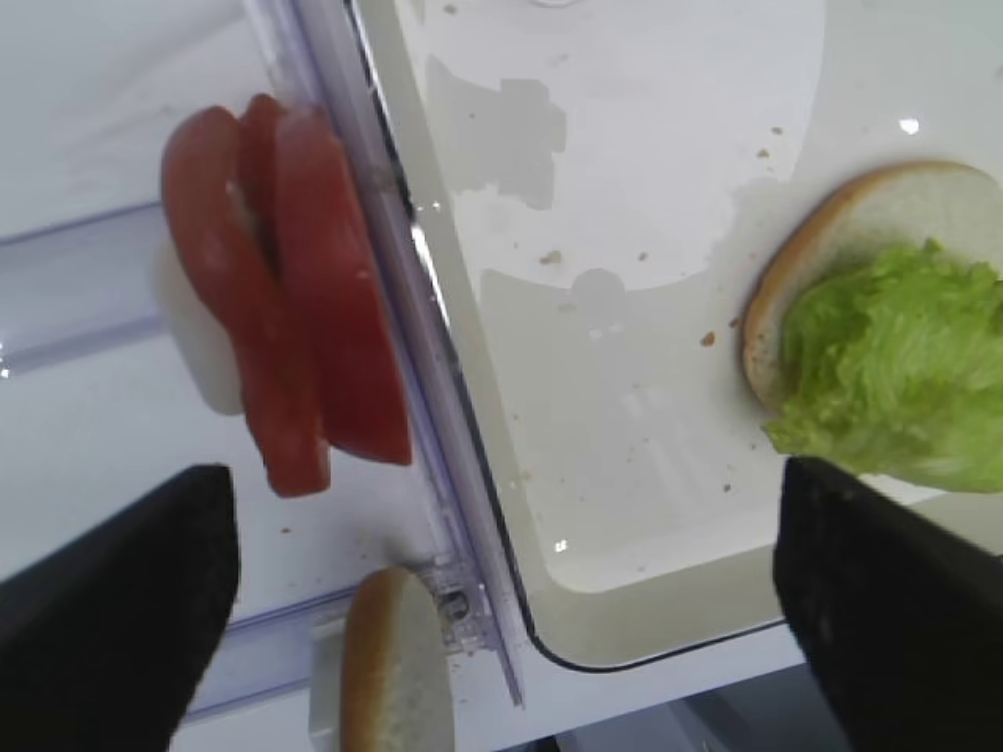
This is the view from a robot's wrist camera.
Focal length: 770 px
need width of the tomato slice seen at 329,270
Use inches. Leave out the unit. 0.7
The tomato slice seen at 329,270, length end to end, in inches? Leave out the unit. 2.9
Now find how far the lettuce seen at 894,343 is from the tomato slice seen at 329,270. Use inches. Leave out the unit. 6.0
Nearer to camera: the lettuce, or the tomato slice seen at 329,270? tomato slice
